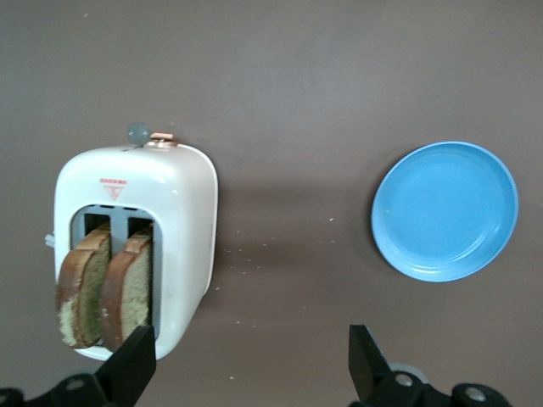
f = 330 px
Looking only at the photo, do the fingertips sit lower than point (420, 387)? no
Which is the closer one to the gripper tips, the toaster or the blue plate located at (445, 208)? toaster
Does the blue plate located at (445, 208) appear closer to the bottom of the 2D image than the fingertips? no
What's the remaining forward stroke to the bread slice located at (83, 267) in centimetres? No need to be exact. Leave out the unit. 11
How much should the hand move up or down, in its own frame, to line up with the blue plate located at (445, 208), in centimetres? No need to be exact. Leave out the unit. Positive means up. 3
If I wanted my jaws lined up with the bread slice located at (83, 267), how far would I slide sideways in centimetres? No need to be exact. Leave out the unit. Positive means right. -15
